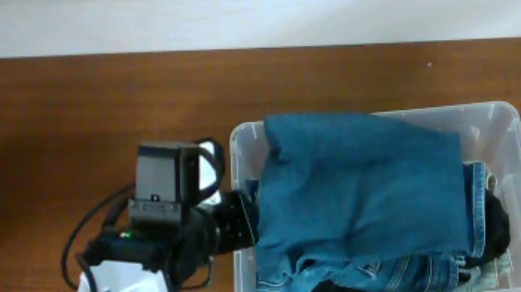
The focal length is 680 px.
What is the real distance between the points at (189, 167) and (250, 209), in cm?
18.2
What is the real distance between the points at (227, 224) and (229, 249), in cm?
3.1
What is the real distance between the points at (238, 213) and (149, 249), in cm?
17.6
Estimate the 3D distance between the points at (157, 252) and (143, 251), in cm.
1.2
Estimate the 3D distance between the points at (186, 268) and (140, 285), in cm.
7.3
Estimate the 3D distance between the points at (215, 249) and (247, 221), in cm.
4.8
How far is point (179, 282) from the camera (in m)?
0.60
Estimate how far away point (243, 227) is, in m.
0.75
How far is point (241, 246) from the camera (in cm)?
75.5
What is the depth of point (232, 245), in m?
0.76
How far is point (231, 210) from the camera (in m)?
0.75
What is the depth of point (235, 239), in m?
0.76
